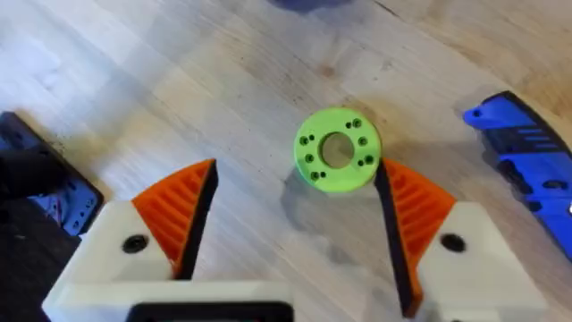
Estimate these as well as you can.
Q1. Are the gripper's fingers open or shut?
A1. Open

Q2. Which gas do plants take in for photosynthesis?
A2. Carbon dioxide

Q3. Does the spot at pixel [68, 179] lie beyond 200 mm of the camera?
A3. yes

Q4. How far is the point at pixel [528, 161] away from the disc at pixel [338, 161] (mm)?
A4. 168 mm

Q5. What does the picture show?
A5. A gripper with orange-padded fingers is held over a wooden surface with a lime-green ring on it and blue and black objects at the sides.

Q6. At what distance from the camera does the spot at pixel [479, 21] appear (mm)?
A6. 317 mm

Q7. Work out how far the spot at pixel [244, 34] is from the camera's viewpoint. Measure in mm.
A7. 378 mm

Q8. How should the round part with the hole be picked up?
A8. Grip it gently by its outer edge

